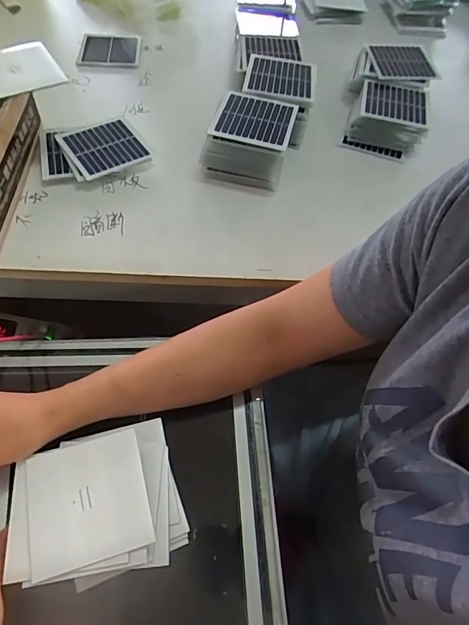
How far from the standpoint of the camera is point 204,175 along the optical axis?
495 millimetres

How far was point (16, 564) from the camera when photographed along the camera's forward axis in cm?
30.8

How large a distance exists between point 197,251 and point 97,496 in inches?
12.49

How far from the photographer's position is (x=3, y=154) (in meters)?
0.419

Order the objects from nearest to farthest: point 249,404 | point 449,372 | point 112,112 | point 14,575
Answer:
point 449,372 < point 14,575 < point 249,404 < point 112,112

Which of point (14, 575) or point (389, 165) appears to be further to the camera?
point (389, 165)

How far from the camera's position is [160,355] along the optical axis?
0.371 m

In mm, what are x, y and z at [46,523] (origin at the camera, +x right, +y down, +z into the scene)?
(-142, 159, 316)

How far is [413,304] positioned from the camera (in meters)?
0.290

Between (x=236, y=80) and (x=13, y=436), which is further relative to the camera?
(x=236, y=80)

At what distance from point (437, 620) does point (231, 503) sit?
1.793ft

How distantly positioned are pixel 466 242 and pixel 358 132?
14.60 inches

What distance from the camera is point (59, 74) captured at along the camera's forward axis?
1.478 feet

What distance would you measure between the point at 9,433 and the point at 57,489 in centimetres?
5.8

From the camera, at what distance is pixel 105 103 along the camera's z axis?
613 mm

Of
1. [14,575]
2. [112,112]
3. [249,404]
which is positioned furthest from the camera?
[112,112]

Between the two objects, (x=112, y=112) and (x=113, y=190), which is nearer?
(x=113, y=190)

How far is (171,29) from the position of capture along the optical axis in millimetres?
689

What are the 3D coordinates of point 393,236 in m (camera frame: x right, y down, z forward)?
(0.110, -0.053, 0.289)

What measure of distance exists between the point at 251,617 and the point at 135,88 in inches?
25.30

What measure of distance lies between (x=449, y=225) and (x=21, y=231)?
395 millimetres

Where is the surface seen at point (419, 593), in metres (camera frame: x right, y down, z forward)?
(0.104, 0.158, 0.235)

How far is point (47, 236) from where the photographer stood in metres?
0.435
